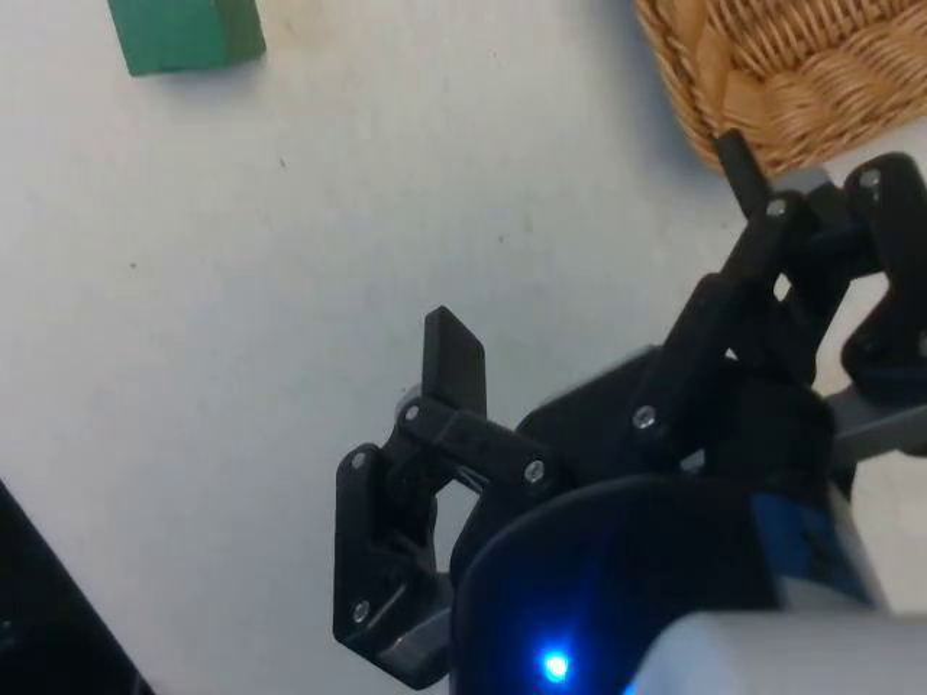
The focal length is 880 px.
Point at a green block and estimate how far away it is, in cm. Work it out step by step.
Pixel: (165, 35)
Opposite edges: (119, 37), (262, 37)
Span in pixels = 262 - 119 = 143 px
Actual span ≈ 6.6 cm
Depth = focal length × actual span / span in pixels = 880 × 6.6 / 143 = 40.6 cm
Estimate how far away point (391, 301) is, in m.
0.50
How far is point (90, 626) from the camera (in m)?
0.65
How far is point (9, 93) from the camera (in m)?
0.47
